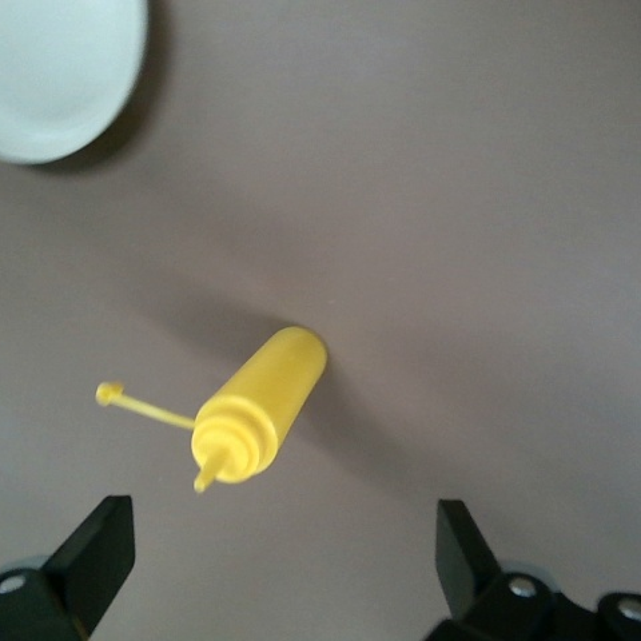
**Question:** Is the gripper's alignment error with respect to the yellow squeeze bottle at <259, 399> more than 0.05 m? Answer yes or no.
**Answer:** no

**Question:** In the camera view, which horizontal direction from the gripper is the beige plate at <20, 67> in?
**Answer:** left

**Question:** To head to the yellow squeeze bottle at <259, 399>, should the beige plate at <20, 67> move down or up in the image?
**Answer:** down

